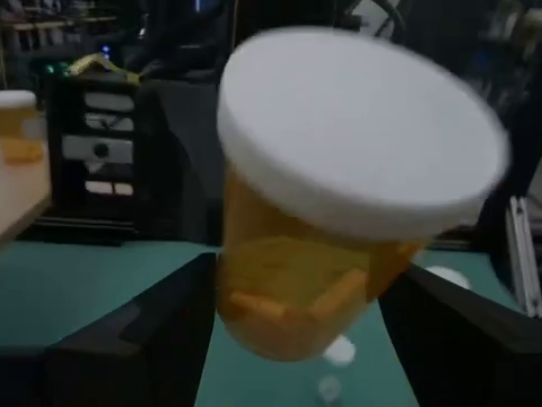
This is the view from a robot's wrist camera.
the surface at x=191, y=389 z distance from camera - 82 millimeters.
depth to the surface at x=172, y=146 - 130 millimeters.
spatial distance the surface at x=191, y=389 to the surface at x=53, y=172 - 114 millimeters.
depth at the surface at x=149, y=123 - 135 millimeters.
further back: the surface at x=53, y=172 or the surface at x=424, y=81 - The surface at x=53, y=172.
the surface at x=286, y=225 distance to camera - 56 millimeters.
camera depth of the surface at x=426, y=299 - 79 millimeters.
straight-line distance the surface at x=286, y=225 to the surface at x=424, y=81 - 36 millimeters.
